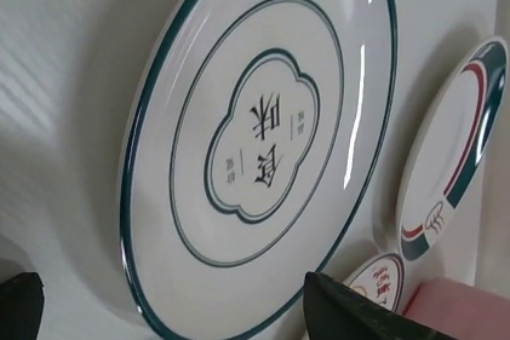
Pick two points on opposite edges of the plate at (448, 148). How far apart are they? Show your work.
Real size ≈ 17.3 cm
Edge pixels: (405, 256), (494, 36)
Size in pixels = √((494 - 405)² + (256 - 36)²) = 237 px
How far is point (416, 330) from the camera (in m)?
0.094
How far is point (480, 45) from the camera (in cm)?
31.5
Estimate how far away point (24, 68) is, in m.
0.122
